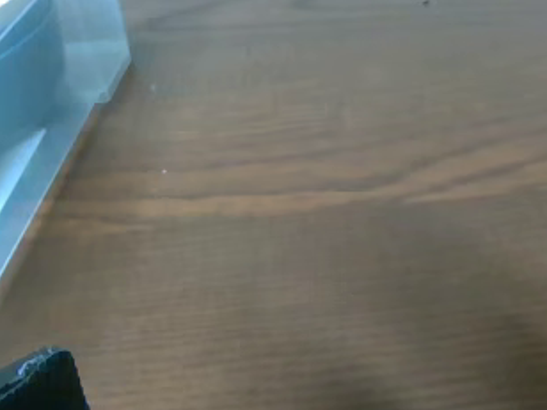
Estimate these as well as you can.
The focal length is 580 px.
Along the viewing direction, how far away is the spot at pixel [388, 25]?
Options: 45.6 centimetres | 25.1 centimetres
45.6 centimetres
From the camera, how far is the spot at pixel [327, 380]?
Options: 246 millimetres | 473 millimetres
246 millimetres
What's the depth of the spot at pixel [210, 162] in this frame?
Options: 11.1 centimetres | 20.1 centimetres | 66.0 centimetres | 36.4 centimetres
36.4 centimetres
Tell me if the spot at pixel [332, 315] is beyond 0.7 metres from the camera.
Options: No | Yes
No
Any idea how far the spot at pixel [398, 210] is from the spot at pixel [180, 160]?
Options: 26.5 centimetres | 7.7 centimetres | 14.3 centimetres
14.3 centimetres
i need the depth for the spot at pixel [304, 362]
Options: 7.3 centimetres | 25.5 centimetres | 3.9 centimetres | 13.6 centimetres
25.5 centimetres
